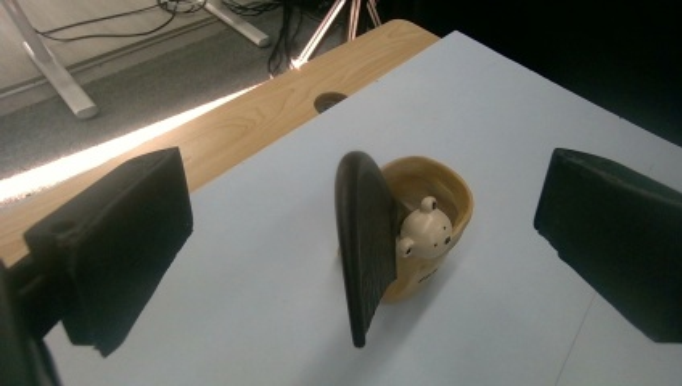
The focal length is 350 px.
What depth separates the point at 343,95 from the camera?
0.431m

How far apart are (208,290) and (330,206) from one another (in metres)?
0.119

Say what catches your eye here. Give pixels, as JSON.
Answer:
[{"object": "tan cup", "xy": [443, 201]}]

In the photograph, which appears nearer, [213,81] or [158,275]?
[158,275]

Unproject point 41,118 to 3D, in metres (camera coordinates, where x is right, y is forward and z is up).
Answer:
(-1.001, 1.155, 0.251)

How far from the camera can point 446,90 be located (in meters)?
0.429

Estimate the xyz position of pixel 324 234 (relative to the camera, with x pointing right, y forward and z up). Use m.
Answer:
(-0.014, 0.290, -0.034)

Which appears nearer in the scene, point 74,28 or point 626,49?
point 626,49

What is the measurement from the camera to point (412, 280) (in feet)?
0.754

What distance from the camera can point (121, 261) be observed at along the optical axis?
0.206ft

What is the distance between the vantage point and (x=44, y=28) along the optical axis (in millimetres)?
1431

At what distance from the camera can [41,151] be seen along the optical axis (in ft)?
3.545

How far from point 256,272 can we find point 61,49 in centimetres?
164.2

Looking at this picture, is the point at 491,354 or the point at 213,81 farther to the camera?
the point at 213,81

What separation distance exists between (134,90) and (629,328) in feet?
4.928

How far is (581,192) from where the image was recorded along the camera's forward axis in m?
0.073

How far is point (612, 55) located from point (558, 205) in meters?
1.049

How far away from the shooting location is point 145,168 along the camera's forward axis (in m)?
0.072
